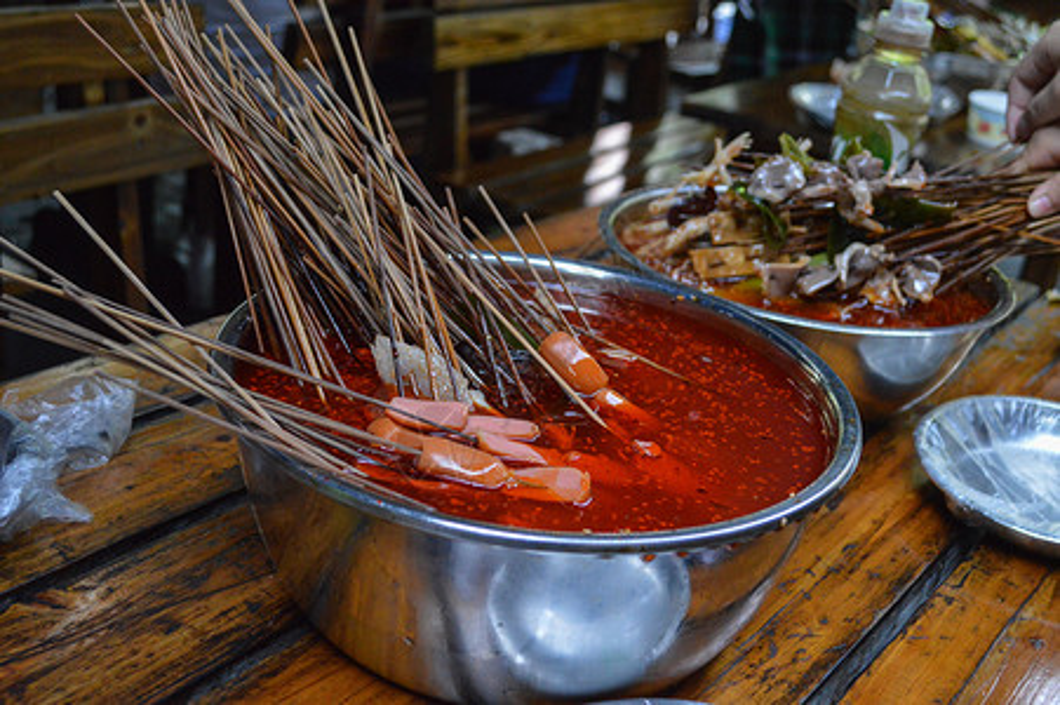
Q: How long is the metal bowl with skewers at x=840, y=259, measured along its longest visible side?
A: 265 mm
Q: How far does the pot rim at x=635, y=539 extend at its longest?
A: 285 mm
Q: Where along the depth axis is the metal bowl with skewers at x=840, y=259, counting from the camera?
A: 902 mm
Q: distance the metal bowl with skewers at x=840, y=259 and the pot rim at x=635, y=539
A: 343 mm
